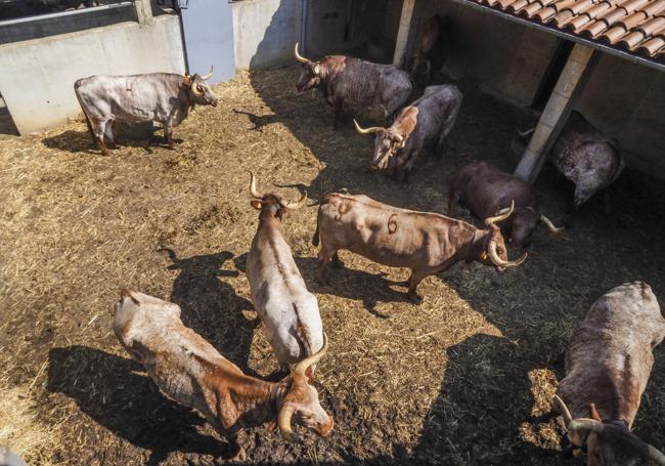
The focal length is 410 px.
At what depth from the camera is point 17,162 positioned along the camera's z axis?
9.26 m

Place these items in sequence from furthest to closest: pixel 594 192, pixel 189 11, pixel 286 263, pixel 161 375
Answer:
1. pixel 189 11
2. pixel 594 192
3. pixel 286 263
4. pixel 161 375

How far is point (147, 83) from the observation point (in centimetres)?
944

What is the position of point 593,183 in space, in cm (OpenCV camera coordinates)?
(563, -106, 873)

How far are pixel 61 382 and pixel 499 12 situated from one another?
10.1 metres

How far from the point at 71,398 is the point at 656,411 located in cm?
852

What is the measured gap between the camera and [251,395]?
4.63 metres

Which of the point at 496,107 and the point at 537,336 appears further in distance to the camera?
the point at 496,107

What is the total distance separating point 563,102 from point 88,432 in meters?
9.99

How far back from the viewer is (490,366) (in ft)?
21.1

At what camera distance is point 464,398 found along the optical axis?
6.01 meters

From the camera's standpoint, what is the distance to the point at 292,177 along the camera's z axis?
31.7 ft

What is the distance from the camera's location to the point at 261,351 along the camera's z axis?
6.27 m

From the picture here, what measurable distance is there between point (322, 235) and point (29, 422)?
4825 mm

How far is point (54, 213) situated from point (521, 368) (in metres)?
9.17

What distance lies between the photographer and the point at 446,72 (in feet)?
46.3

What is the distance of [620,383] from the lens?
16.4ft

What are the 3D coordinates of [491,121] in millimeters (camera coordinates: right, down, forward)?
(4769, -3343, 12141)

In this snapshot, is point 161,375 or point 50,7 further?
point 50,7

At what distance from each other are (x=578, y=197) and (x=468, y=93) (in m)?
5.70

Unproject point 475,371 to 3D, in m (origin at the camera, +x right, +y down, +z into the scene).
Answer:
(2.24, 2.16, 6.35)

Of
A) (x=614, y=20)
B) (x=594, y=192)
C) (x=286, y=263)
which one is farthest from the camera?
(x=594, y=192)
